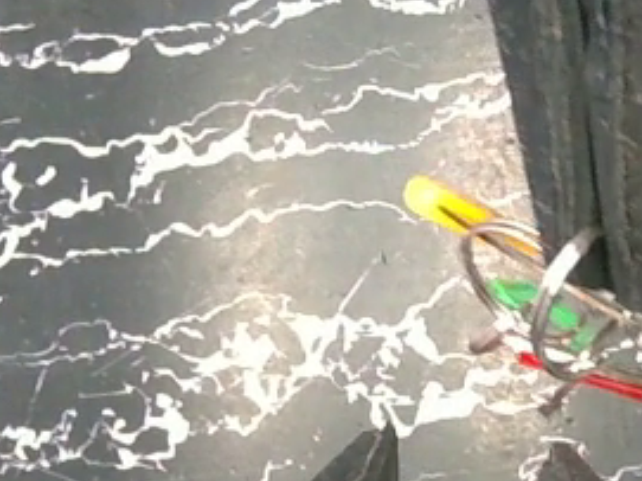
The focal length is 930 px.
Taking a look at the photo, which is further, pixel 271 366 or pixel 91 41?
pixel 91 41

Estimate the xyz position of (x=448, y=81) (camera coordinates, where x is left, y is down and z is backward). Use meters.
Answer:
(-0.059, -0.071, -0.425)

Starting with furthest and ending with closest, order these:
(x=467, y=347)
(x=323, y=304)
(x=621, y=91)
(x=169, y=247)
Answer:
(x=169, y=247)
(x=323, y=304)
(x=467, y=347)
(x=621, y=91)

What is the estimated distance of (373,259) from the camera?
0.427m

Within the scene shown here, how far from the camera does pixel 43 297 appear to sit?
0.486 meters

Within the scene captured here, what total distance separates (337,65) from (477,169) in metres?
0.084

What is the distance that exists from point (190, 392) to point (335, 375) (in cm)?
7.3

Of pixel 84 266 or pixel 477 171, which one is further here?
pixel 84 266

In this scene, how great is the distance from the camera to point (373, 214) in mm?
430

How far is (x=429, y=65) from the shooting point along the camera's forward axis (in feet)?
1.407

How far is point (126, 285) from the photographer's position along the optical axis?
470 millimetres

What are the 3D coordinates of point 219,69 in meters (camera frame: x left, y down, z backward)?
(0.046, -0.080, -0.466)

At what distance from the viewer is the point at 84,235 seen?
0.482 m

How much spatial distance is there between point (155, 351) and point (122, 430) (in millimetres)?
42

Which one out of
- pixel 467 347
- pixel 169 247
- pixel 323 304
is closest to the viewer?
pixel 467 347

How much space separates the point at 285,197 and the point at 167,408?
0.379 ft

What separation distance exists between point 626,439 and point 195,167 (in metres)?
0.239

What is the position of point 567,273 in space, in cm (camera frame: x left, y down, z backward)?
(-3.1, 0.4, -11.4)

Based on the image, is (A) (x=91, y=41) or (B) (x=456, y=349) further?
(A) (x=91, y=41)

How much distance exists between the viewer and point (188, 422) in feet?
1.476

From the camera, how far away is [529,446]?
0.392 meters

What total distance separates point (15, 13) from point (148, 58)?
0.080 metres

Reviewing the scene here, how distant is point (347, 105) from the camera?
441 millimetres
